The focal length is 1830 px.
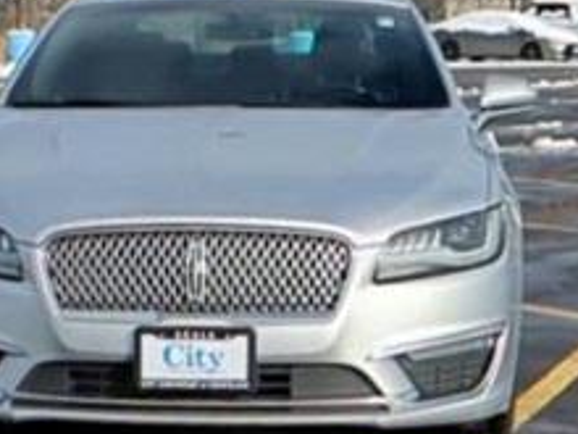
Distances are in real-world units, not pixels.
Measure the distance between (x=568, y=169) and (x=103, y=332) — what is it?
1190 cm

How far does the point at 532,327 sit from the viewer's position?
835 centimetres

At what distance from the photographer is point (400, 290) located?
204 inches

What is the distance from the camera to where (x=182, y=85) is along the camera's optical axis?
6651 millimetres

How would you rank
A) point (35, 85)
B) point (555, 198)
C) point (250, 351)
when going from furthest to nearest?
point (555, 198)
point (35, 85)
point (250, 351)

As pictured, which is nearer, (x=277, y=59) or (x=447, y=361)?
(x=447, y=361)

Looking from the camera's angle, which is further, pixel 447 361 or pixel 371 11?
pixel 371 11

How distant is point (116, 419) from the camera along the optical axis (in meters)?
5.13

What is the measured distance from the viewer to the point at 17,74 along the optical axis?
684 cm

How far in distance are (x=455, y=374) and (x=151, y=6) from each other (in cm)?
246

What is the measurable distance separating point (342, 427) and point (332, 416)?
445 millimetres

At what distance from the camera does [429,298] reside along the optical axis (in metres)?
5.23

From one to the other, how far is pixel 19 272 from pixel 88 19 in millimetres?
2216

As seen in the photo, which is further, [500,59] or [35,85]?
[500,59]

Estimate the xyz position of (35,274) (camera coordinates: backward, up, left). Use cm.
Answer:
(-514, -16, 72)

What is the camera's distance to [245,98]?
658 cm

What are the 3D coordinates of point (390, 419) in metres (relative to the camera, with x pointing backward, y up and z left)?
(-5.22, -0.58, -0.29)

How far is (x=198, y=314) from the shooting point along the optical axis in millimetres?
5094

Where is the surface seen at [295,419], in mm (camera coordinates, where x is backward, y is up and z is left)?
(-5149, -570, -18)

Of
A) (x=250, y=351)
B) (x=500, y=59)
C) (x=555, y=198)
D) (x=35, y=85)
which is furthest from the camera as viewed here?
(x=500, y=59)

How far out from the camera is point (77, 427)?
572 cm

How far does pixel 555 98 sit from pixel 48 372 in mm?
23722

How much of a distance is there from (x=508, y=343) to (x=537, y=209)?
25.9ft
